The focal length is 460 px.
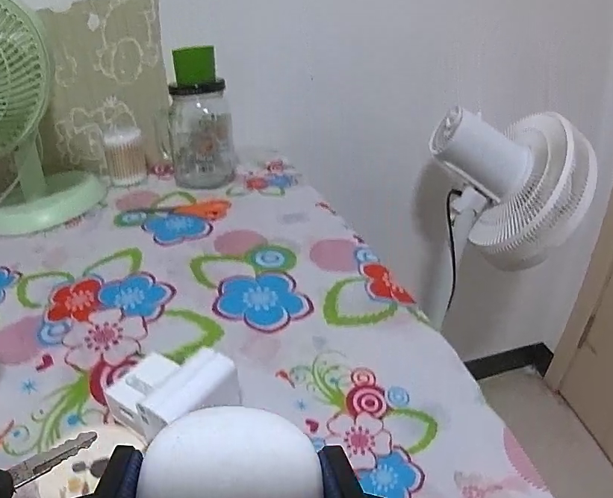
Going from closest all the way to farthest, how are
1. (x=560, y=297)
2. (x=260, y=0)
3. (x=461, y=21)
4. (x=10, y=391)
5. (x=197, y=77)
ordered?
(x=10, y=391) < (x=197, y=77) < (x=260, y=0) < (x=461, y=21) < (x=560, y=297)

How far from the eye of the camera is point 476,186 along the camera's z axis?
28.27 inches

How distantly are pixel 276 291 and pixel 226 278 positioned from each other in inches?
1.91

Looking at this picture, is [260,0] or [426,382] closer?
[426,382]

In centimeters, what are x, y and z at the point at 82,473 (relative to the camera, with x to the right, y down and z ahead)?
(-12.4, 12.3, 21.2)

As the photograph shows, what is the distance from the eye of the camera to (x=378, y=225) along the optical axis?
35.11 inches

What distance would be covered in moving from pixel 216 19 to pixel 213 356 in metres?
0.563

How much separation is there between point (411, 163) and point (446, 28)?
0.270m

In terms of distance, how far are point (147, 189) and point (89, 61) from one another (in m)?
0.225

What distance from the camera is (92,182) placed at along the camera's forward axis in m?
0.580

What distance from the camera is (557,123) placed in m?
0.657

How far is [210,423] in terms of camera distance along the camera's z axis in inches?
4.22

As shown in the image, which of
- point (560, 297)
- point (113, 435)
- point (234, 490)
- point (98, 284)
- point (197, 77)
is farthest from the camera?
point (560, 297)

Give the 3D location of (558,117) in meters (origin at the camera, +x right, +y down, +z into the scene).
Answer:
(0.420, -0.234, 0.660)

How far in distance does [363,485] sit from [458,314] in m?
0.947

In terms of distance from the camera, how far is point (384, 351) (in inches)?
12.93

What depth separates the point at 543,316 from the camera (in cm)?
122.8

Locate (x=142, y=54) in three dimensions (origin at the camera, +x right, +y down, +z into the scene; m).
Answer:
(-0.227, -0.301, 0.614)

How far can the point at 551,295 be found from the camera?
3.905 ft

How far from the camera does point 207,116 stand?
1.814 feet

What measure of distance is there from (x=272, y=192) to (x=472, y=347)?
85.5 cm

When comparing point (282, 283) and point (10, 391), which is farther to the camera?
point (282, 283)

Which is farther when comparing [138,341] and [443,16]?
[443,16]
